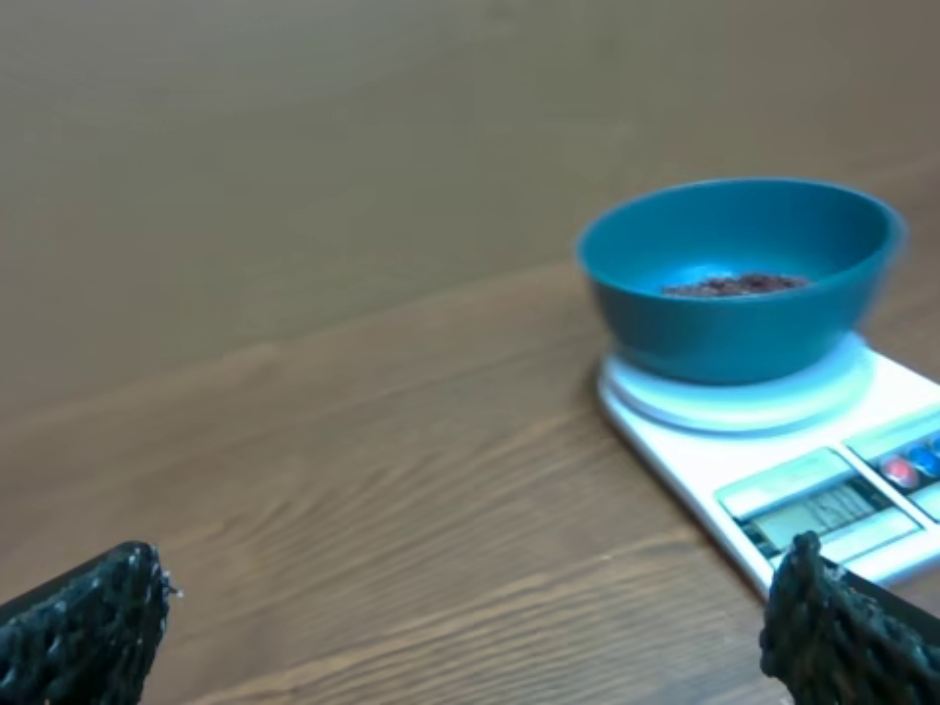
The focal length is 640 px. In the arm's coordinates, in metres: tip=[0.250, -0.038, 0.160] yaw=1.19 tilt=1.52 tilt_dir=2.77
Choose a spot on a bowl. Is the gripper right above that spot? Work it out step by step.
Bowl: at (739, 322)
Spot straight below the gripper: below the image
Offset right in the image ≈ 0.111 m
Offset up in the image ≈ 0.201 m
Image right, in the arm's axes = (cos(yaw), sin(yaw)) = (cos(1.19), sin(1.19)) = (0.372, 0.928)
Image up, in the arm's axes = (-sin(yaw), cos(yaw)) = (-0.928, 0.372)
Move = offset right × image right + offset up × image up = 0.111 × (0.372, 0.928) + 0.201 × (-0.928, 0.372) = (-0.145, 0.178) m
New position = tip + move = (0.250, -0.038) + (-0.145, 0.178) = (0.105, 0.140) m
Length of the move = √((-0.145)² + 0.178²) = 0.230 m
Lined up (within 0.02 m)? 0.230 ≥ 0.02, so no
